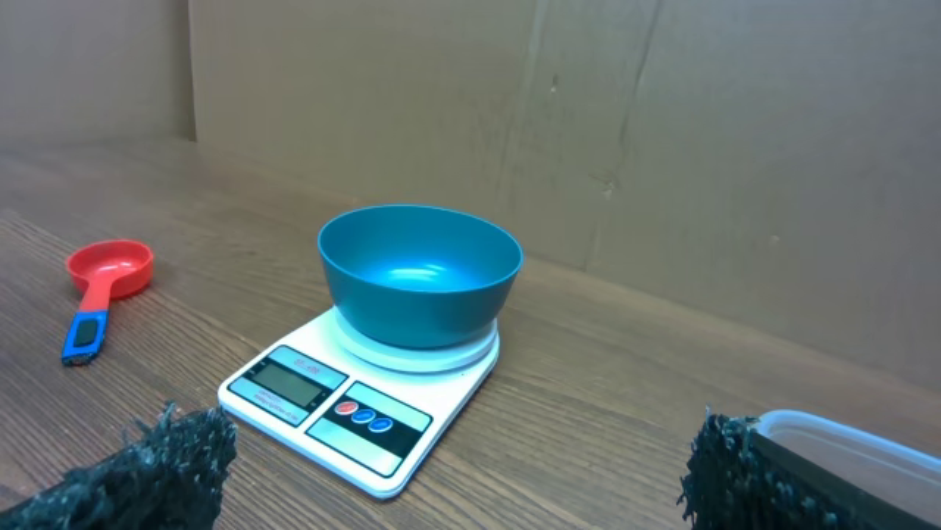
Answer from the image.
To get my fingers lined up with the white scale at pixel (358, 399), which way and how far do I move sideways?
A: right by 78 millimeters
B: left by 78 millimeters
B: left by 78 millimeters
Report fingertip-to-blue bowl at pixel (422, 264) range.
A: 84 millimeters
B: 180 millimeters
C: 382 millimeters
C: 382 millimeters
How far forward must the end effector still travel before its fingertips come level with the white scale at pixel (358, 399)?
A: 303 millimeters
B: 745 millimeters
C: 193 millimeters
D: 475 millimeters
C: 193 millimeters
